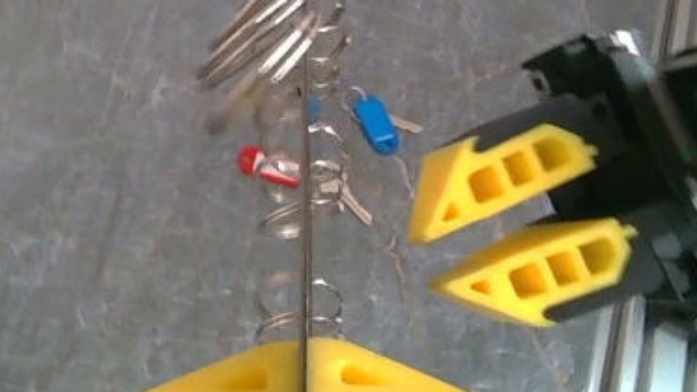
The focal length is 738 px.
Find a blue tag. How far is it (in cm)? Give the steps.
Position in the image: (372, 122)
Opposite edges: (360, 95), (392, 154)
Apparent span = √((392 − 360)² + (154 − 95)²) = 67 px
Physical span ≈ 5.0 cm
Distance from the camera = focal length × physical span / apparent span = 738 × 5.0 / 67 = 55.1 cm
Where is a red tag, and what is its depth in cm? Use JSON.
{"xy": [254, 161], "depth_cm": 49.6}
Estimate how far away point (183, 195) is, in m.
0.474
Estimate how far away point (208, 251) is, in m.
0.454
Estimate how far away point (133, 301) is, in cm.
42.7
